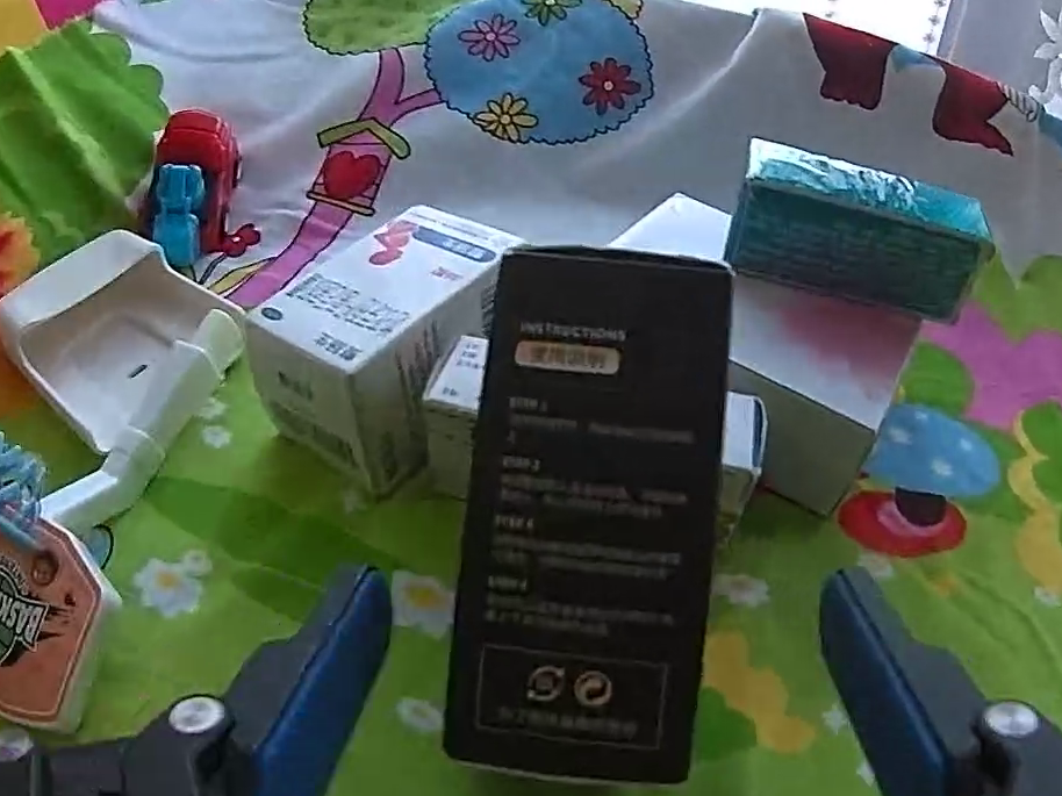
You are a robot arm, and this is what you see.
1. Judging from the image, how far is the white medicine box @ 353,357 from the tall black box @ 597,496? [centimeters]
7.1 cm
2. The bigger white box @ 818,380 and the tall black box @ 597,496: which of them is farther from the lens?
the bigger white box
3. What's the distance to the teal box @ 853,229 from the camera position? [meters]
0.167 m
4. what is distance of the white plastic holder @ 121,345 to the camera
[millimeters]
192 mm
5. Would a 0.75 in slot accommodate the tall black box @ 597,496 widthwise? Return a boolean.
false
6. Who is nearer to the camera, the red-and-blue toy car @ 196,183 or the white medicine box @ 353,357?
the white medicine box
